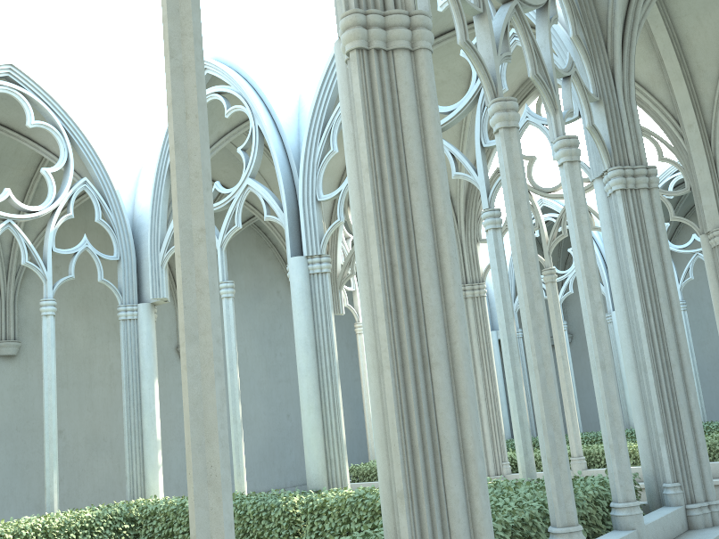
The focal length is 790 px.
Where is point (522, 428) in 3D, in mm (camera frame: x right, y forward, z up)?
(1859, 9025, -1812)

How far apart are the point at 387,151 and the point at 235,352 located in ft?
26.0

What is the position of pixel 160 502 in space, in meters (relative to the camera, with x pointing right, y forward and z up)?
(-2.87, 11.44, -3.35)

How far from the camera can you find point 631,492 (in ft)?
21.8

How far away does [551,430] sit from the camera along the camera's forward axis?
18.8ft

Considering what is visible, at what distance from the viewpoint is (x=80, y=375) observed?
1712 centimetres

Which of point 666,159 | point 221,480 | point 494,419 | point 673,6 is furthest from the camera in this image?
point 494,419

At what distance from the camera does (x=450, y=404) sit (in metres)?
4.32

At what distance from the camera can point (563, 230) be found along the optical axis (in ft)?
45.7

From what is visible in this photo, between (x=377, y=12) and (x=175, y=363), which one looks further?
(x=175, y=363)

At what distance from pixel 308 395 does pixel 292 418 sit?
11.8m

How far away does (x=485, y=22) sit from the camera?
6.45 m

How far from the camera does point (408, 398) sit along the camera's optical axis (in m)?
4.29

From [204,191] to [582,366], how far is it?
81.0 feet

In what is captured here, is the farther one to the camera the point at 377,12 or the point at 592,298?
the point at 592,298

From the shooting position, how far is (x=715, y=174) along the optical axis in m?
12.3

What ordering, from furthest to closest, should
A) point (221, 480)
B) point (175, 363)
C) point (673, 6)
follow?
1. point (175, 363)
2. point (673, 6)
3. point (221, 480)

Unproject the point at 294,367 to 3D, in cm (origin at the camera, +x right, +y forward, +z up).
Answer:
(-185, 2264, -280)

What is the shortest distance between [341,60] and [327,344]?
6.32 m

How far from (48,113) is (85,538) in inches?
261

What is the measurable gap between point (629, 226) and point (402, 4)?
439cm

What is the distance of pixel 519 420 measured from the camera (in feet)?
29.7

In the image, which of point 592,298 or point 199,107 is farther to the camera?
point 592,298
